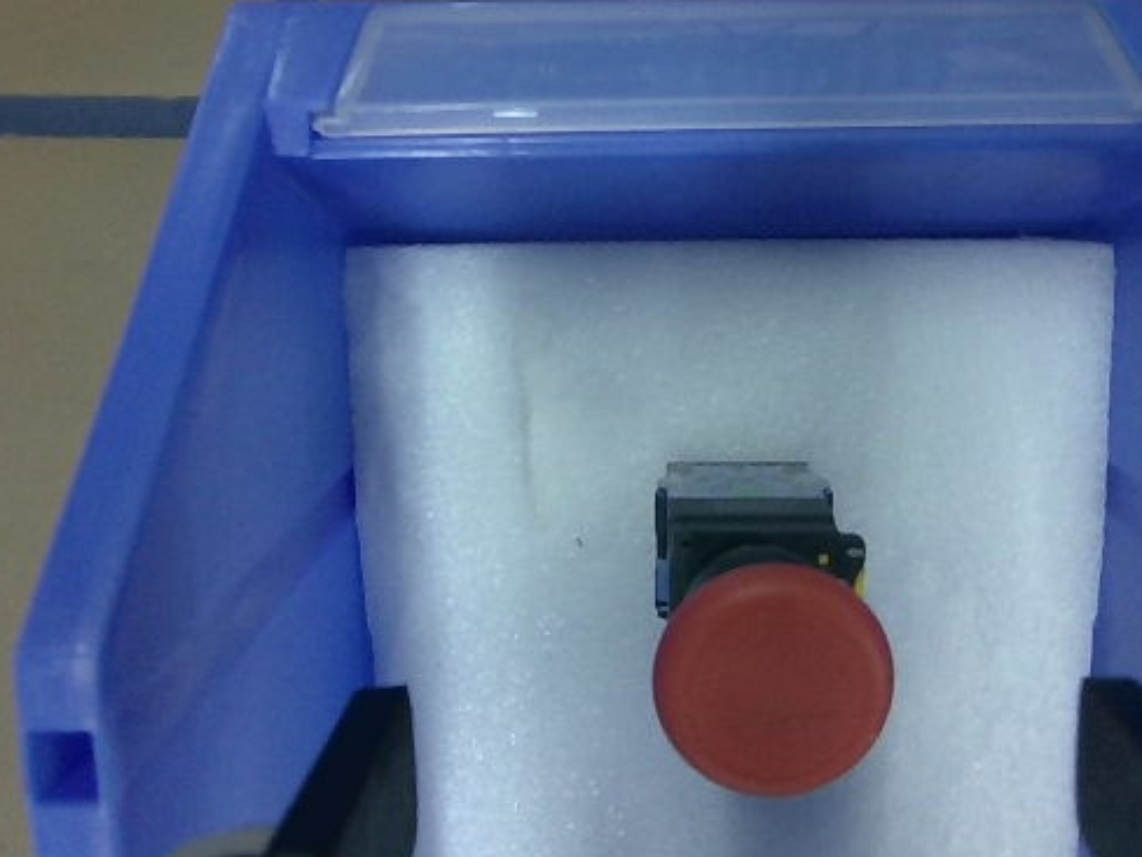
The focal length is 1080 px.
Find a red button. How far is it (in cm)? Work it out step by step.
Pixel: (773, 680)
Opposite edges: (654, 680), (892, 680)
Size in the image = 892 − 654 = 238 px
Physical size ≈ 3.8 cm
Depth = focal length × physical size / size in the image = 1080 × 3.8 / 238 = 17.2 cm
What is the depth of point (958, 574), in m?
0.247
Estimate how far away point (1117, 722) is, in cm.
13.2
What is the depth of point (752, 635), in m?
0.169
